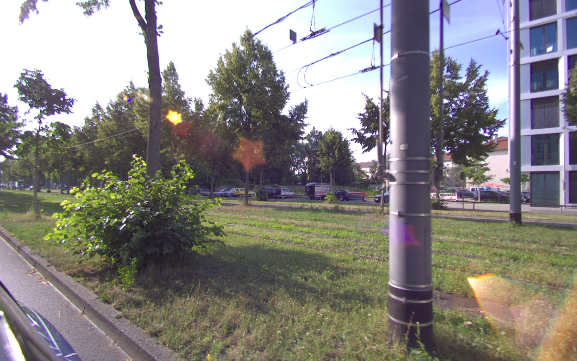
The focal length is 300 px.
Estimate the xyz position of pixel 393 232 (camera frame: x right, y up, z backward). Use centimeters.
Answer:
(340, -159, -929)

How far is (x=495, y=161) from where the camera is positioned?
79.1 metres

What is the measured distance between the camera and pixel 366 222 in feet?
40.6

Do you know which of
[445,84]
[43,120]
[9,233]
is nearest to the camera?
[445,84]

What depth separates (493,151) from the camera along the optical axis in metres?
20.8

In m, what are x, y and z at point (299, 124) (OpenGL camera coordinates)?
(1.01, 3.41, -19.26)

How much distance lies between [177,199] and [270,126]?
16.8m

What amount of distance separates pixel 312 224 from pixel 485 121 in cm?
1529

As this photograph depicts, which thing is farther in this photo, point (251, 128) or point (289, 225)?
point (251, 128)

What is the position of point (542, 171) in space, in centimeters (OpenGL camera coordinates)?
(2428, 73, -2815)

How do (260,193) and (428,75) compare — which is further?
(260,193)

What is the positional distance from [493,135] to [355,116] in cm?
1368

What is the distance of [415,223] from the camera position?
38.5 feet

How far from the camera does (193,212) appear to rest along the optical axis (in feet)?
18.2

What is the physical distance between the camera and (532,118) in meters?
28.8

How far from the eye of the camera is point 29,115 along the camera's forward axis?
11.8 m

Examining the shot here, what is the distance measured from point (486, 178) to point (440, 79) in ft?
132

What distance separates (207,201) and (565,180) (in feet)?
111

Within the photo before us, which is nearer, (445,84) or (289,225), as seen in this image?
(445,84)

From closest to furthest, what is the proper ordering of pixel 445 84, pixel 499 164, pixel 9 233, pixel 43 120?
1. pixel 445 84
2. pixel 9 233
3. pixel 43 120
4. pixel 499 164

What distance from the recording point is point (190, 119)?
88.6ft

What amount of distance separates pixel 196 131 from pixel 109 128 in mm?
10883

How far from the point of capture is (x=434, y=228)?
34.5ft
